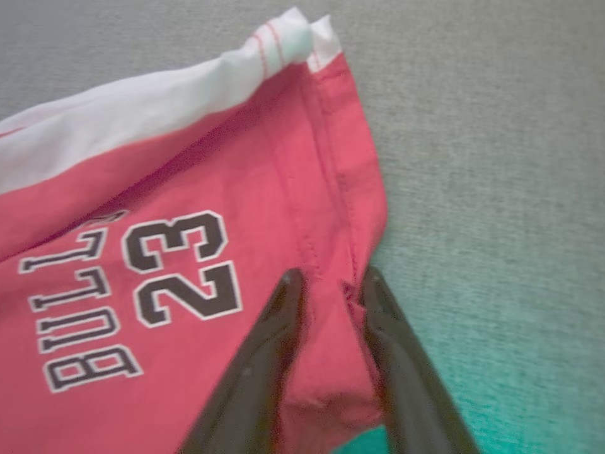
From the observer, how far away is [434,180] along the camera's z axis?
10.2cm

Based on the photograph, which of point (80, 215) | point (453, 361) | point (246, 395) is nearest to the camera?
point (246, 395)

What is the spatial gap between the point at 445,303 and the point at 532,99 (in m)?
0.083

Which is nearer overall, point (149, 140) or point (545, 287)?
point (545, 287)

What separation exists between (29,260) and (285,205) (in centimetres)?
8.4

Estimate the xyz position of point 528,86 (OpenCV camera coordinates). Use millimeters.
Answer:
(83, -52, 111)

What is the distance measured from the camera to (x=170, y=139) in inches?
4.12

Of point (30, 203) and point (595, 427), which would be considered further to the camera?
point (30, 203)

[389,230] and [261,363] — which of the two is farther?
[389,230]

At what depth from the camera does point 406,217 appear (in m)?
0.099

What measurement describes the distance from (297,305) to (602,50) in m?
0.153

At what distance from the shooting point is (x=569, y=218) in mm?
89

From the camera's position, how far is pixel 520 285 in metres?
0.084

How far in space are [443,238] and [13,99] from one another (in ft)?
0.704

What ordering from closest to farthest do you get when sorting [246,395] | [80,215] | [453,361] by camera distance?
[246,395] < [453,361] < [80,215]

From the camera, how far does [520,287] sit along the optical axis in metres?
0.084

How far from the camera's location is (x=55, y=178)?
0.104m

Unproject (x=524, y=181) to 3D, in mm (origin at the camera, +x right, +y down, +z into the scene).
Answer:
(72, -15, 96)

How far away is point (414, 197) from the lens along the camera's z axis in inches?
3.96

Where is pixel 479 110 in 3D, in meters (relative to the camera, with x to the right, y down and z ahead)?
(0.064, -0.042, 0.110)

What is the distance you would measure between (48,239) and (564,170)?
0.554 feet

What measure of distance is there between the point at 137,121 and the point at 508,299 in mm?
127

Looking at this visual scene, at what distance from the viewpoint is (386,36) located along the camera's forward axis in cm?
13.4
